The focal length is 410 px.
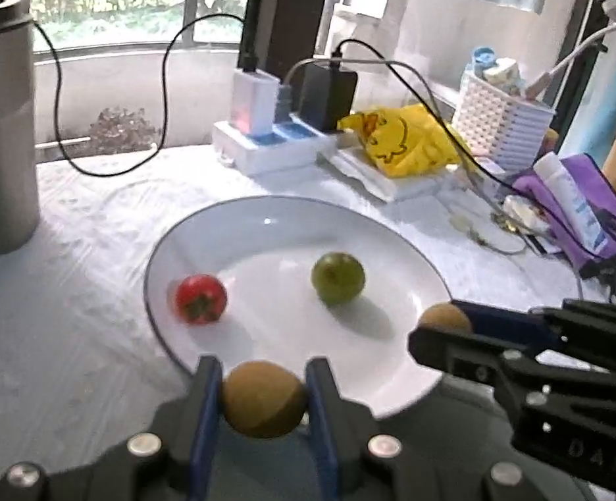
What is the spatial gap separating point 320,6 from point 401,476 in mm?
467

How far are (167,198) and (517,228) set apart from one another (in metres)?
0.34

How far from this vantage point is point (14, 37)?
0.502 feet

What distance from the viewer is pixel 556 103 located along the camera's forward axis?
833mm

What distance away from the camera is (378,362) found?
216 millimetres

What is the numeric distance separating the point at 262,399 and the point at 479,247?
0.991 feet

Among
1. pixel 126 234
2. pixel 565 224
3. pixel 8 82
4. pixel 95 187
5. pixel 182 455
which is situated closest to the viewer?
pixel 182 455

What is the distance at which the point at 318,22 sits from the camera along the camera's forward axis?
41.7cm

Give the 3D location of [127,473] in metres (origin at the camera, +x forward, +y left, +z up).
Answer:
(0.061, 0.033, -0.041)

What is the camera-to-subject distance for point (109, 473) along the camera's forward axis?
0.06m

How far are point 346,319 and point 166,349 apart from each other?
11.1 centimetres

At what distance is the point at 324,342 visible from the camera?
0.722ft

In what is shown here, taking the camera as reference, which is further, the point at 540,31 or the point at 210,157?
the point at 540,31

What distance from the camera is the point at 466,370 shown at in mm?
140

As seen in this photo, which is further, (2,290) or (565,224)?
(565,224)

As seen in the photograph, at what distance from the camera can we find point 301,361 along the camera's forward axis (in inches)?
8.11

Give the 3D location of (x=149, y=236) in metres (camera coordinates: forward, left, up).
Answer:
(0.267, 0.110, 0.011)

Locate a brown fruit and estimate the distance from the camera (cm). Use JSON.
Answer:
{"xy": [263, 400], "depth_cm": 10.1}
